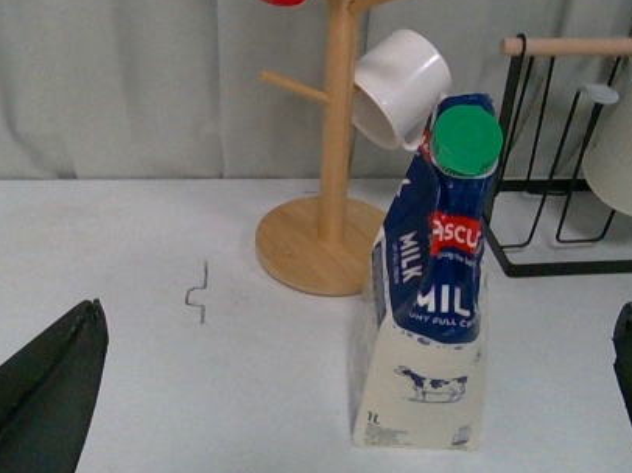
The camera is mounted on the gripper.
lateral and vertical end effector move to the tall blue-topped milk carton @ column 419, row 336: right: 0.051 metres, then down: 0.143 metres
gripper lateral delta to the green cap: right: 0.067 metres
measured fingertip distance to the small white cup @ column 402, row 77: 0.367 metres
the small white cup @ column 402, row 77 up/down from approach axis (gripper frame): down: 0.093 metres
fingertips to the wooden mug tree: 0.415 metres
